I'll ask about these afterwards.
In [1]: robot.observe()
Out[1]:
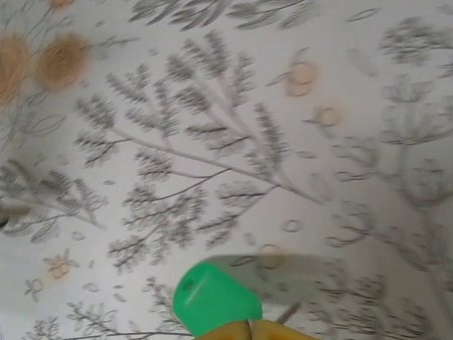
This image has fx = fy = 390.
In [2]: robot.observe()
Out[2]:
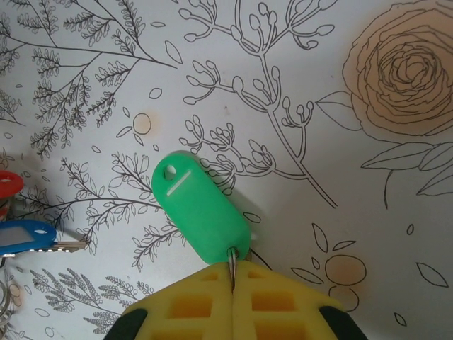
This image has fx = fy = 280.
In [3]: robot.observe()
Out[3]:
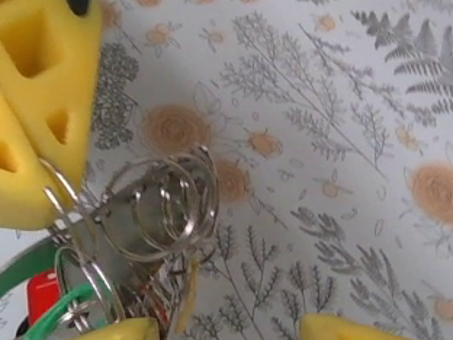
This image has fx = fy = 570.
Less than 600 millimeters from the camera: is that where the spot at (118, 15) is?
Yep
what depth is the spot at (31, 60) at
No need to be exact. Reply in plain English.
Roughly 110 millimeters from the viewpoint.
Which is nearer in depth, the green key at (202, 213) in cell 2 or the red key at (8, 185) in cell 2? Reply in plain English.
That would be the green key.
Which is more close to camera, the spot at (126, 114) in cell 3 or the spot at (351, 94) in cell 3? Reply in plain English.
It's the spot at (126, 114) in cell 3.
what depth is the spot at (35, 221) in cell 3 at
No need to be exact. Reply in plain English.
Somewhere near 104 millimeters.
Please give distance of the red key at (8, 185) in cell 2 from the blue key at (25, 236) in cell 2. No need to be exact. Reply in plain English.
I'd say 26 millimeters.
